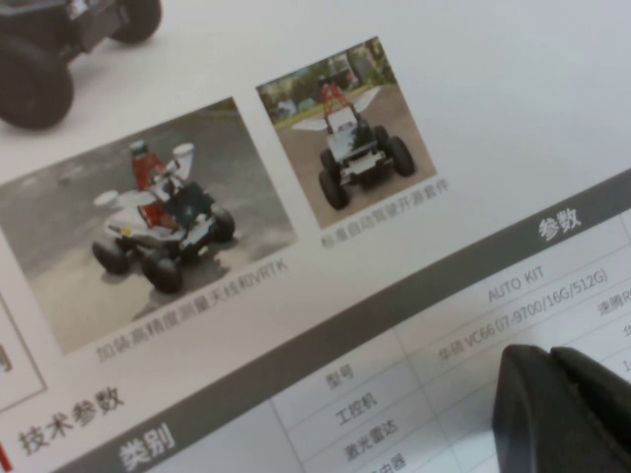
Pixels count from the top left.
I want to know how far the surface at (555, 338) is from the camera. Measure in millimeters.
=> Estimated at 125 millimeters.
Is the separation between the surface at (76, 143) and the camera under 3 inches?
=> nope
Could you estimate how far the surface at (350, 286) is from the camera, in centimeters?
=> Somewhere near 11.9 centimeters.
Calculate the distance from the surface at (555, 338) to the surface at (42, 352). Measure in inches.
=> Roughly 4.0 inches in a straight line.
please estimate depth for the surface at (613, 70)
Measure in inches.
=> Roughly 5.3 inches from the viewpoint.
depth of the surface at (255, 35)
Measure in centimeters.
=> 12.2 centimeters from the camera.
